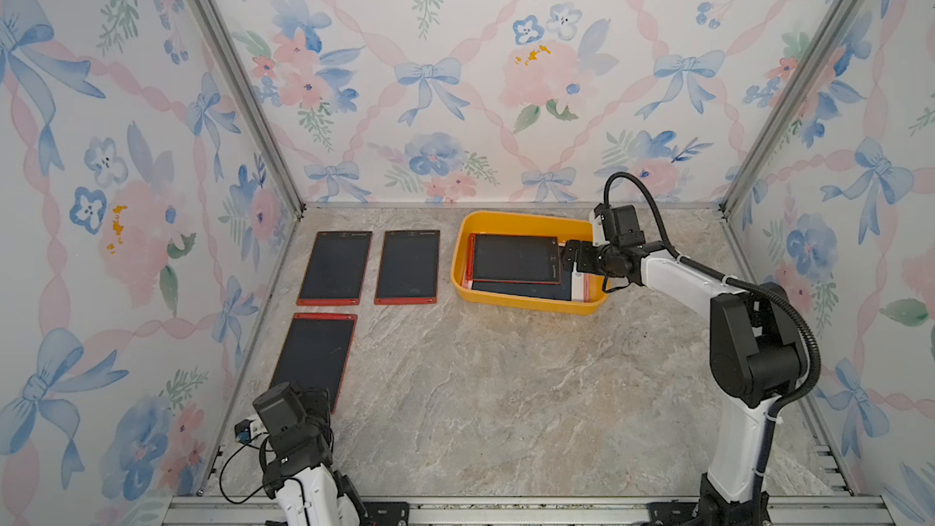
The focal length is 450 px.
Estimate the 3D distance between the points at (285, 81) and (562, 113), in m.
0.62
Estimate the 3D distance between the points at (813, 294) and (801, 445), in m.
0.31
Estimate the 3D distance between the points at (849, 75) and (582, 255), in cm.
61.1
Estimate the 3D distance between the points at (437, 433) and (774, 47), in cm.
103.3
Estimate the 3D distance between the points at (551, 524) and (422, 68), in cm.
91.5
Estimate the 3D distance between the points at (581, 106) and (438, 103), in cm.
32.8
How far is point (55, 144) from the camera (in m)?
0.55
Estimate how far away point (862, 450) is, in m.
0.83
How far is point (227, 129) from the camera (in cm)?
94.9
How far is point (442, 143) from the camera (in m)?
1.12
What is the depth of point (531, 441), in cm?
84.7
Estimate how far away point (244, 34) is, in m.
0.90
